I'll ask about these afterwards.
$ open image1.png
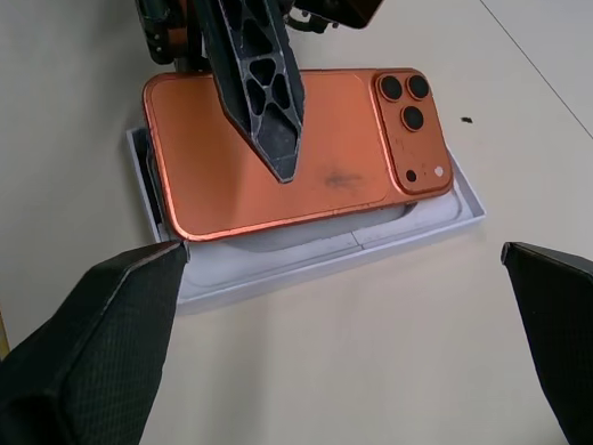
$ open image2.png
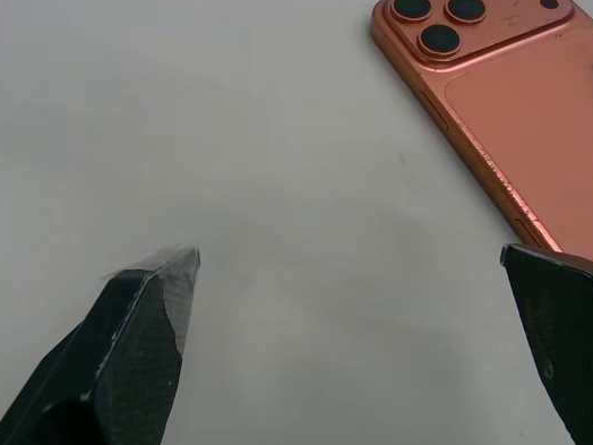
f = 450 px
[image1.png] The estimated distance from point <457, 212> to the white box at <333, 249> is 9.3cm.
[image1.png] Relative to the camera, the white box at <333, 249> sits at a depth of 25.4cm.
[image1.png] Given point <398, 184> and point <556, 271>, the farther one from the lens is point <398, 184>.
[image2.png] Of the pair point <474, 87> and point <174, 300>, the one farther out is point <474, 87>.
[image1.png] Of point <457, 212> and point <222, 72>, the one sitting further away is point <457, 212>.
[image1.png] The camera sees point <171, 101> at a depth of 20.5cm.
